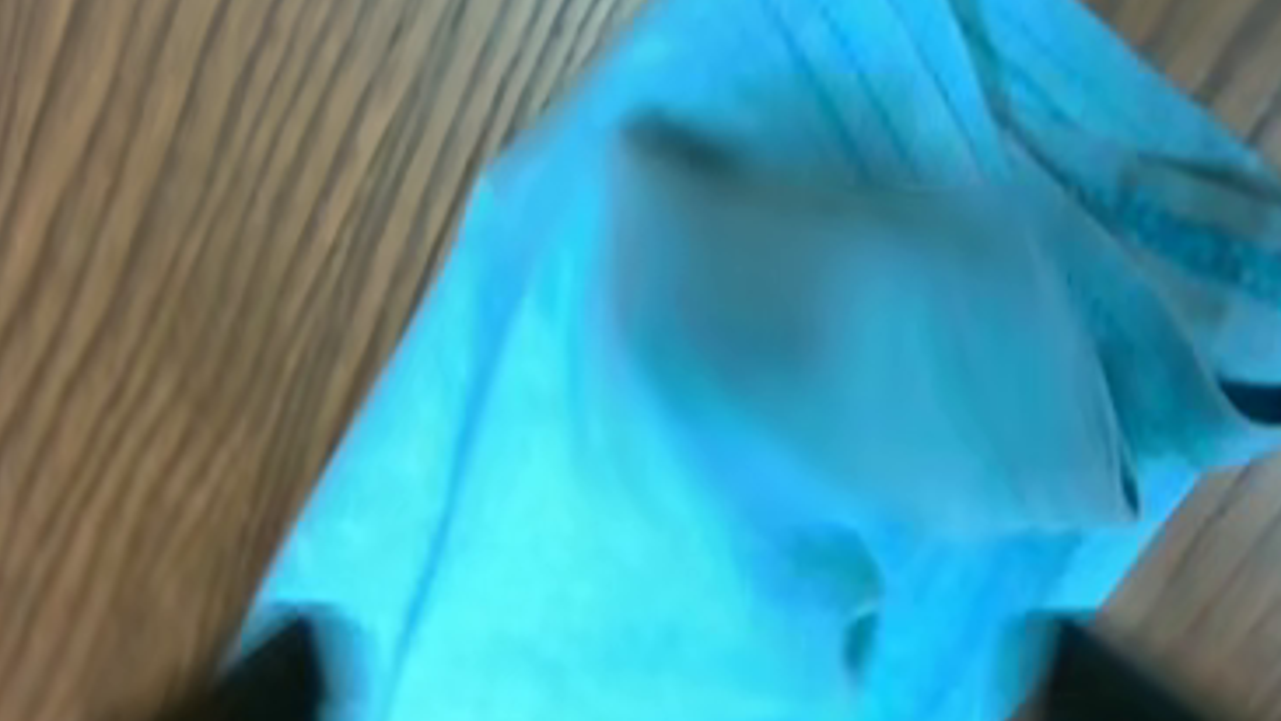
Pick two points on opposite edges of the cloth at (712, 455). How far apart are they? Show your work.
True size ~ 14.2 cm
Endpoints: (464, 227), (1000, 718)
Size in pixels = sqrt((1000 - 464)**2 + (718 - 227)**2) = 727 px
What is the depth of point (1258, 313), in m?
0.181
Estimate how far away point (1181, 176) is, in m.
0.183
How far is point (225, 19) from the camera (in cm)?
21.4
